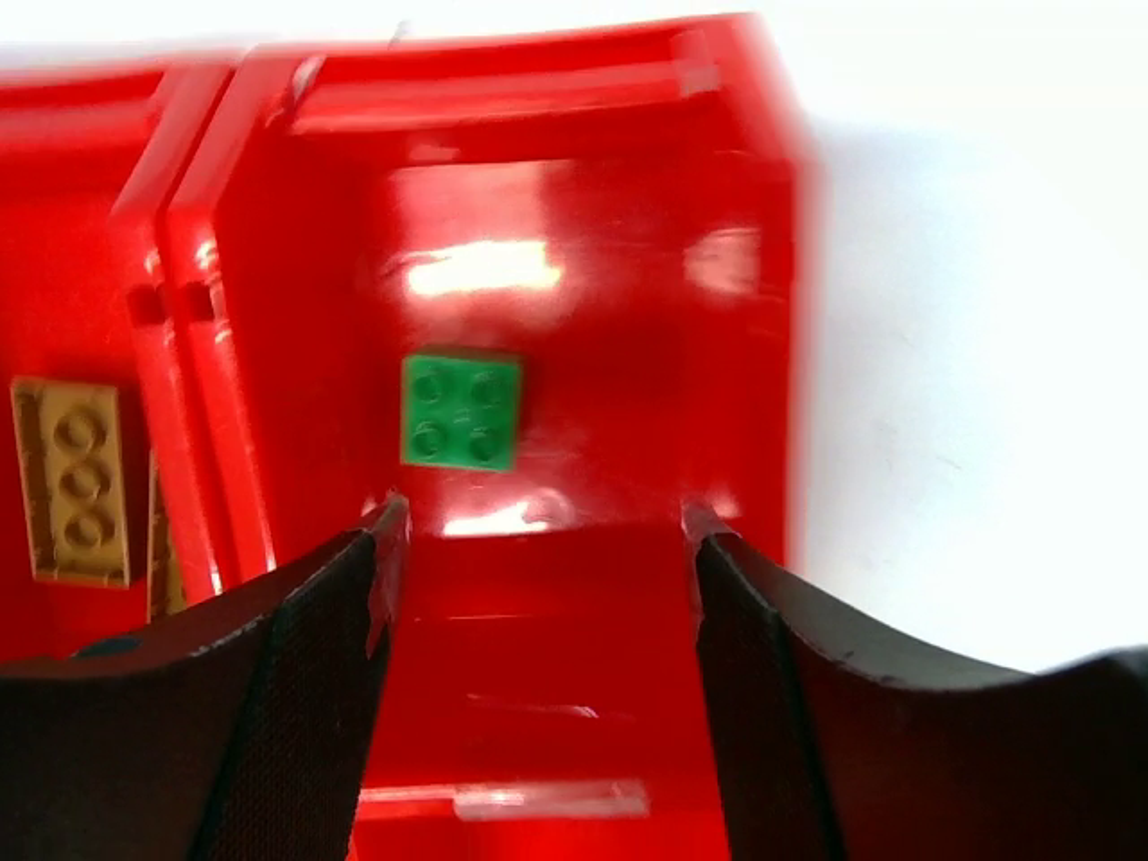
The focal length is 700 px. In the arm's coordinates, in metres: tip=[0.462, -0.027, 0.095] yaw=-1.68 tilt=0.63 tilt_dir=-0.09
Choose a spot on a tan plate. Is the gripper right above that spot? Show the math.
Tan plate: at (72, 481)
Going straight down, the gripper lands at: (559, 433)
Offset right in the picture ≈ -0.153 m
Offset up in the picture ≈ -0.016 m
Picture right, in the arm's axes = (cos(yaw), sin(yaw)) = (cos(-1.68), sin(-1.68)) = (-0.109, -0.994)
Picture up, in the arm's axes = (-sin(yaw), cos(yaw)) = (0.994, -0.109)
Move = offset right · picture right + offset up · picture up = -0.153 · (-0.109, -0.994) + (-0.016) · (0.994, -0.109) = (0.001, 0.154) m
New position = tip + move = (0.462, -0.027) + (0.001, 0.154) = (0.463, 0.127) m
Distance to move = √(0.001² + 0.154²) = 0.154 m
Lined up (within 0.02 m)? 0.154 ≥ 0.02, so no
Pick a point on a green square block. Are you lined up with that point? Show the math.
Green square block: at (461, 411)
Going straight down, the gripper lands at: (559, 433)
Offset right in the picture ≈ -0.026 m
Offset up in the picture ≈ 0.010 m
Picture right, in the arm's axes = (cos(yaw), sin(yaw)) = (cos(-1.68), sin(-1.68)) = (-0.109, -0.994)
Picture up, in the arm's axes = (-sin(yaw), cos(yaw)) = (0.994, -0.109)
Move = offset right · picture right + offset up · picture up = -0.026 · (-0.109, -0.994) + 0.010 · (0.994, -0.109) = (0.013, 0.025) m
New position = tip + move = (0.462, -0.027) + (0.013, 0.025) = (0.475, -0.002) m
Distance to move = √(0.013² + 0.025²) = 0.028 m
Lined up (within 0.02 m)? 0.028 ≥ 0.02, so no
